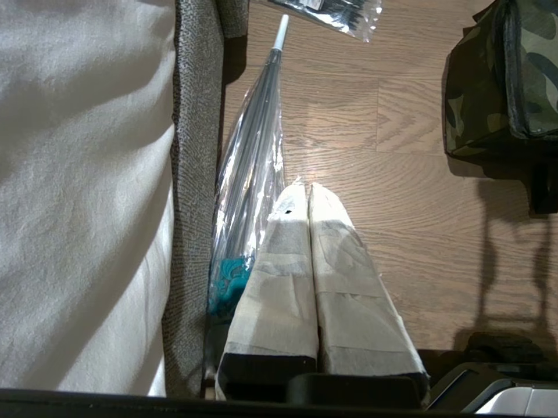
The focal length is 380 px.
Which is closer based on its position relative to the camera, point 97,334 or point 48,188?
point 48,188

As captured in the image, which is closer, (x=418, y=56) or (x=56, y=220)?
(x=56, y=220)

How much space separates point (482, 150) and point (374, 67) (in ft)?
0.757

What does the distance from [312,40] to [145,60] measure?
0.507 metres

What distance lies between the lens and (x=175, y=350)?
1.117 ft

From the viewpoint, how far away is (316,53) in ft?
2.189

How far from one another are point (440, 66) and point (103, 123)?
2.099ft

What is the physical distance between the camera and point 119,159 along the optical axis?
0.212 metres

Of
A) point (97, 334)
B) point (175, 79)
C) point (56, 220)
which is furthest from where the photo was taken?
point (175, 79)

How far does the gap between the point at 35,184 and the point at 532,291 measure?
0.725 meters

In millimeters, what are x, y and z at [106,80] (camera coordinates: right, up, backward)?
(-86, 64, -186)

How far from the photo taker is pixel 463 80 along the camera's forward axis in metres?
0.581

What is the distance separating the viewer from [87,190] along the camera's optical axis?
0.178 metres

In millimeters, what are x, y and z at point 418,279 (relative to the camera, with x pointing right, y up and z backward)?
(232, -118, -628)

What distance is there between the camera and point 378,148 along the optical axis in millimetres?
651

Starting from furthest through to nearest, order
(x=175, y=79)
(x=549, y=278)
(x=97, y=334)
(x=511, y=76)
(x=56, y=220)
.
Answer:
(x=549, y=278) → (x=511, y=76) → (x=175, y=79) → (x=97, y=334) → (x=56, y=220)

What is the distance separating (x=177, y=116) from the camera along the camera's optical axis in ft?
1.068

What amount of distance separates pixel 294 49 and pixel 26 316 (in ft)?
2.072

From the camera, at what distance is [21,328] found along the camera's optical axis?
138 mm

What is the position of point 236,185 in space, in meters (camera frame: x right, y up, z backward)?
(-0.067, 0.037, -0.597)

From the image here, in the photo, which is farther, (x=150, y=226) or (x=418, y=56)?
(x=418, y=56)

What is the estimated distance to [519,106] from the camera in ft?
1.543

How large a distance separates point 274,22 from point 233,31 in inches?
7.20
